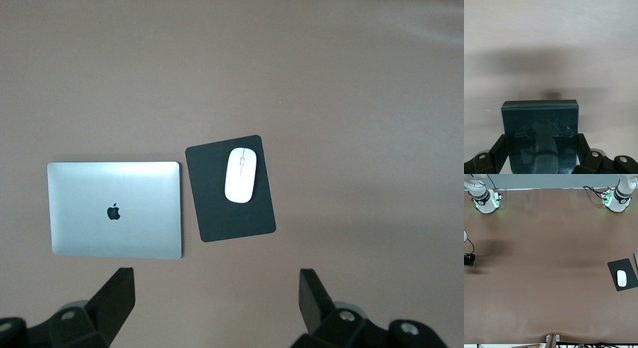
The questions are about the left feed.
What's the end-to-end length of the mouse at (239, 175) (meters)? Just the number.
0.11
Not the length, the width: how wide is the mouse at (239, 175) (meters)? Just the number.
0.06
